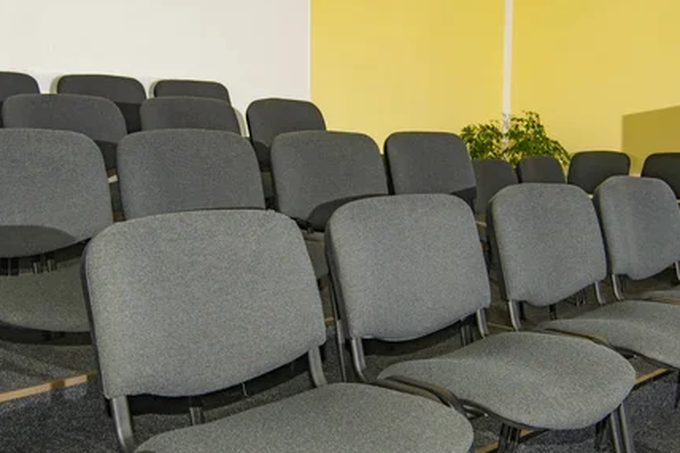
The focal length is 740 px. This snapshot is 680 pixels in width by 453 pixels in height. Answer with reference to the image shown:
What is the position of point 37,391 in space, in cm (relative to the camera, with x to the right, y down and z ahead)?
(-82, 45, 201)

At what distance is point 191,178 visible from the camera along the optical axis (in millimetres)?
2335

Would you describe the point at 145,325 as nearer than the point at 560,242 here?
Yes

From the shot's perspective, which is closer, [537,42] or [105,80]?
[105,80]

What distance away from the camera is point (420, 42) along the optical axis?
5781 mm

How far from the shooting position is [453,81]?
20.1 ft

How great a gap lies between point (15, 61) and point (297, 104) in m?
1.44

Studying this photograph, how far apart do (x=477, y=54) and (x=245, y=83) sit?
102 inches

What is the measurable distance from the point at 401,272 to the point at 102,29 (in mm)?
2892

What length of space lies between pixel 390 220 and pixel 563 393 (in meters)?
0.57

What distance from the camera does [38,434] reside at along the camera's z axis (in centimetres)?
201

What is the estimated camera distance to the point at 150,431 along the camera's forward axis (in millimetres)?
2081

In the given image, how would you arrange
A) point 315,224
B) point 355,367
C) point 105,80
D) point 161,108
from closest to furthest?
point 355,367 → point 315,224 → point 161,108 → point 105,80

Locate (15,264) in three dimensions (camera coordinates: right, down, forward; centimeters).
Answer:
(-115, 14, 262)

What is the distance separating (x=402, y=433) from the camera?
1.25 meters

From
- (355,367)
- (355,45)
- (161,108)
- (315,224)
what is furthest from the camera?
(355,45)

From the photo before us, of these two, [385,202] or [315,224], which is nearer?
[385,202]

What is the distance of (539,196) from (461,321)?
473mm

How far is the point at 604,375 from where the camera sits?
1592 mm

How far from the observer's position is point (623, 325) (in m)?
2.02

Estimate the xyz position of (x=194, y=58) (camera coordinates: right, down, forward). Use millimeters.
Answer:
(-858, -995, 4366)

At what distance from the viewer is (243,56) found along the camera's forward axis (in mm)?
4591

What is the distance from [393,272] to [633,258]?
1.18 m
